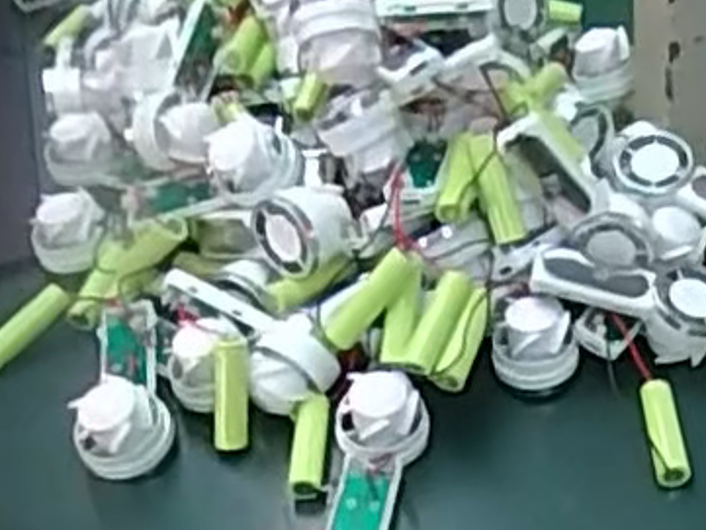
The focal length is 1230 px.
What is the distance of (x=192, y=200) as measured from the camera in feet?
2.061

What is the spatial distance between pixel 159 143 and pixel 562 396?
0.243 metres

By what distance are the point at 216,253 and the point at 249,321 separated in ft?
0.242

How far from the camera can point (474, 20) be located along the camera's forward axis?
23.59 inches

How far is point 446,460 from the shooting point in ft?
1.841

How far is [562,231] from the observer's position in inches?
22.70

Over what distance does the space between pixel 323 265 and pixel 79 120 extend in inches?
9.54

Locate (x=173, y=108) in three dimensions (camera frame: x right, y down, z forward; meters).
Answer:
(-0.089, -0.079, 0.648)

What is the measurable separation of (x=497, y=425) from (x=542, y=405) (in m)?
0.023

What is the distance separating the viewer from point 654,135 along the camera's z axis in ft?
2.025

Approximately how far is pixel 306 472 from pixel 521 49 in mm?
262

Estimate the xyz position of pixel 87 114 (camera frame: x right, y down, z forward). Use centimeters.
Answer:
(-15.4, -8.9, 76.8)

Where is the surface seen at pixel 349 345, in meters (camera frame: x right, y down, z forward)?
(-0.001, 0.037, 0.573)

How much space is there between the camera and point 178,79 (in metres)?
0.673

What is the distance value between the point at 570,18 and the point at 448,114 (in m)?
0.179

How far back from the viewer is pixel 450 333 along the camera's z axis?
0.540m

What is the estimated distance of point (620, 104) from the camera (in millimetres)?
695

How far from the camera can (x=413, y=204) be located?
1.870ft
